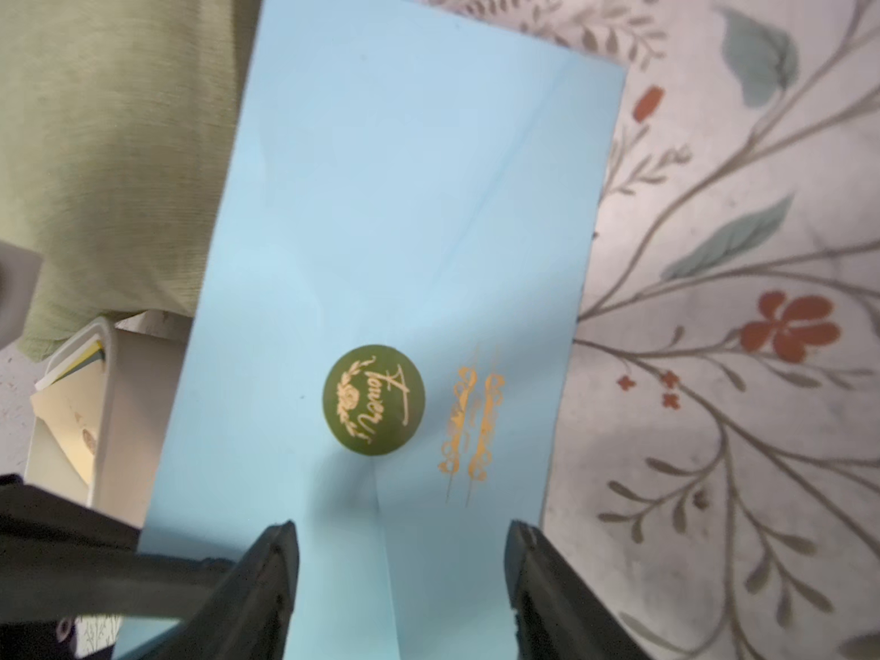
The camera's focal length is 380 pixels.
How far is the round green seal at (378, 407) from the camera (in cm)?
10.7
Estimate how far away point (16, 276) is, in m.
0.11
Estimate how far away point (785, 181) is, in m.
0.09
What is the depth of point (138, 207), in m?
0.16
